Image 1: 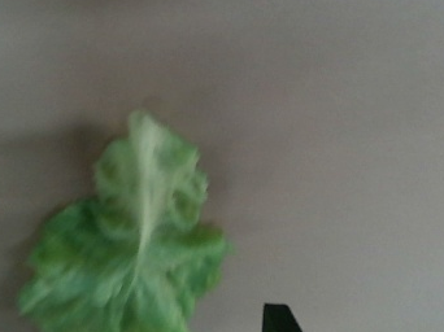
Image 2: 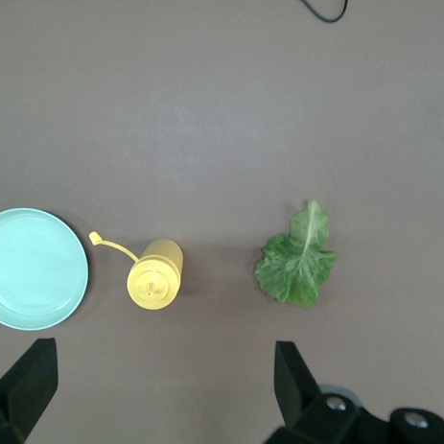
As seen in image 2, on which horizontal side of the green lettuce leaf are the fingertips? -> Left.
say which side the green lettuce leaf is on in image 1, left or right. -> Left.
